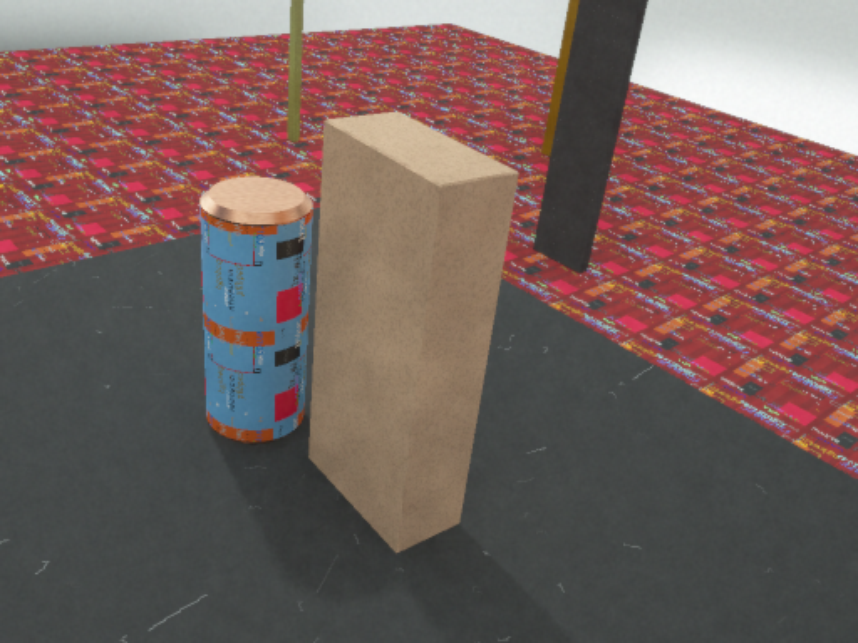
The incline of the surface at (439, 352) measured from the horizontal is 90 deg.
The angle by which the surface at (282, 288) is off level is 90 deg.
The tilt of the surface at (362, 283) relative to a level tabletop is 90 deg.
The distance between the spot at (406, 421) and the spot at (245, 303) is 103 mm.
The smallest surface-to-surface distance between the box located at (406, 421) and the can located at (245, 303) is 18 mm.
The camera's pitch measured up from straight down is 60 deg.
